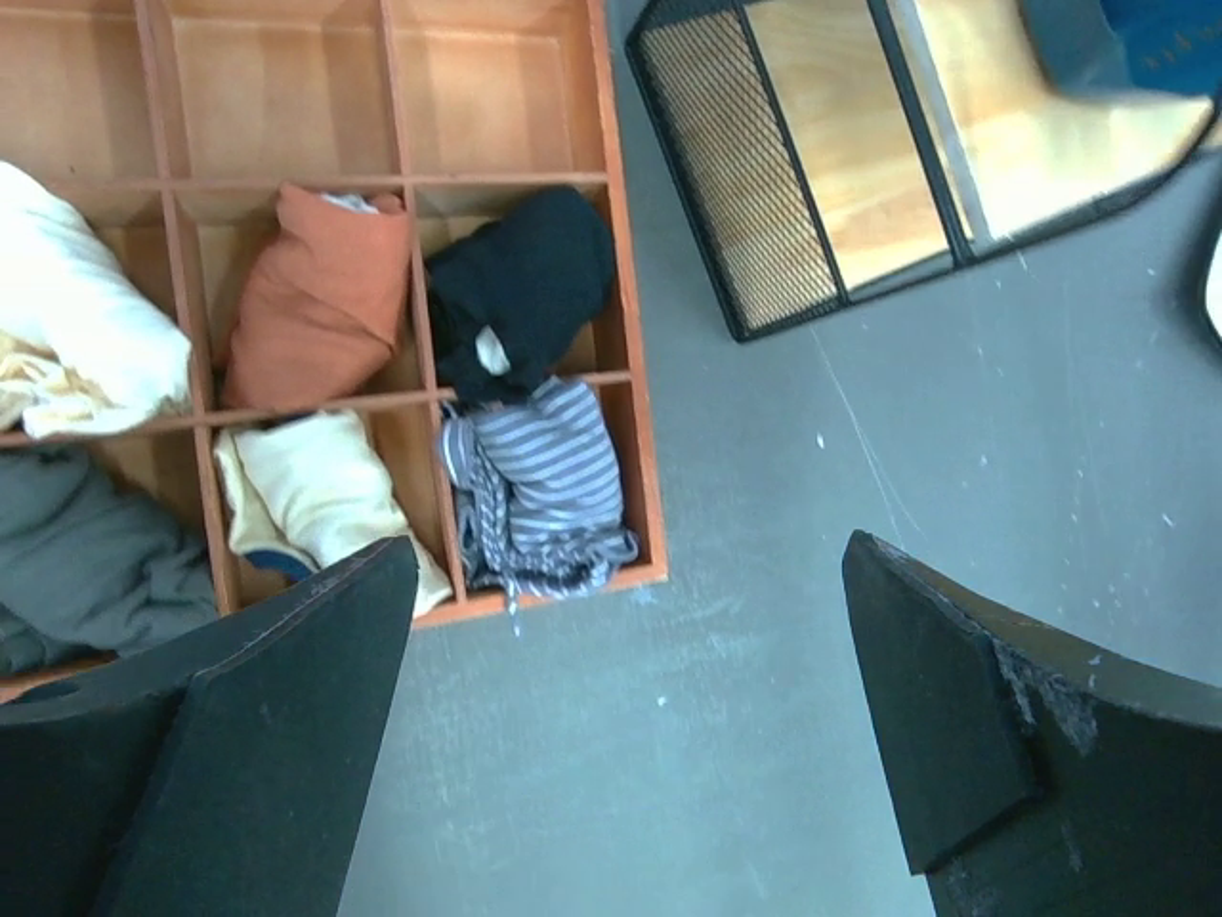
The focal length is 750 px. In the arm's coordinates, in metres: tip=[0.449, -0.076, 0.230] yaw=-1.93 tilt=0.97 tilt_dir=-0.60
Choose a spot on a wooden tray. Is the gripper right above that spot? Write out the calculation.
Wooden tray: pixel (638, 383)
Where the gripper would land: (496, 530)
Gap right in the image ≈ 0.059 m
Gap up in the image ≈ 0.063 m
Image right, in the arm's axes = (cos(yaw), sin(yaw)) = (cos(-1.93), sin(-1.93)) = (-0.352, -0.936)
Image up, in the arm's axes = (-sin(yaw), cos(yaw)) = (0.936, -0.352)
Move = gap right × image right + gap up × image up = 0.059 × (-0.352, -0.936) + 0.063 × (0.936, -0.352) = (0.038, -0.077) m
New position = tip + move = (0.449, -0.076) + (0.038, -0.077) = (0.487, -0.153) m
Distance to move = √(0.038² + (-0.077)²) = 0.086 m
Lined up (within 0.02 m)? 0.086 ≥ 0.02, so no
